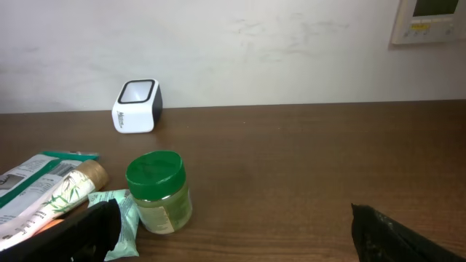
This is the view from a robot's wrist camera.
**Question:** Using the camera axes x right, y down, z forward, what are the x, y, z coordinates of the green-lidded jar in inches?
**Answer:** (-3.3, 2.0, 10.5)

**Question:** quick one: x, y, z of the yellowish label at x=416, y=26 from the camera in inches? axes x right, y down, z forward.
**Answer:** (16.7, -9.3, 21.0)

